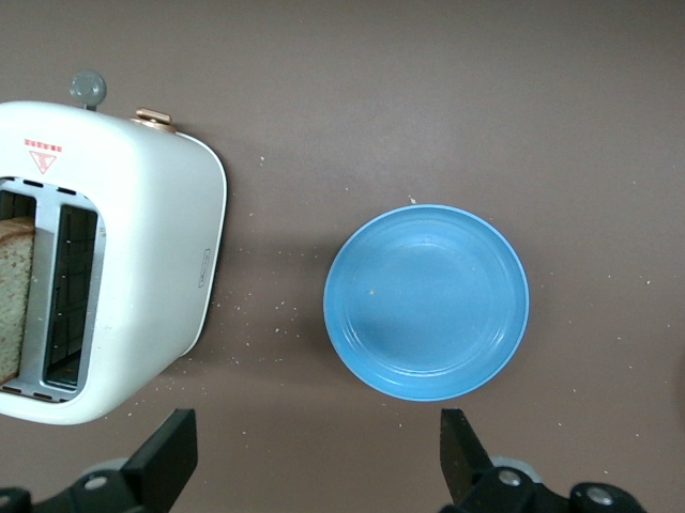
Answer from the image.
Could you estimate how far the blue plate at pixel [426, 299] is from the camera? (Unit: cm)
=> 42.3 centimeters
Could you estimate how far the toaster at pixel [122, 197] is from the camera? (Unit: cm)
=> 26.5 centimeters
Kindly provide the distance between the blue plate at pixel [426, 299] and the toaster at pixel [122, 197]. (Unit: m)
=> 0.287 meters
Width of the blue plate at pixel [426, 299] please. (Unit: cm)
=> 19.8 centimeters
